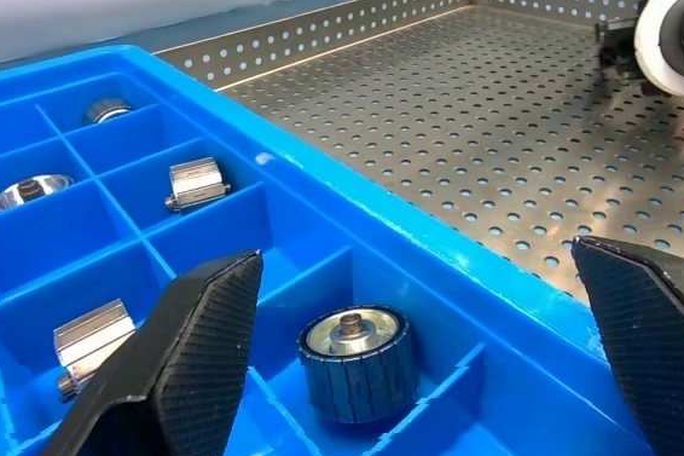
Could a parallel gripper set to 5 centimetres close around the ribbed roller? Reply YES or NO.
YES
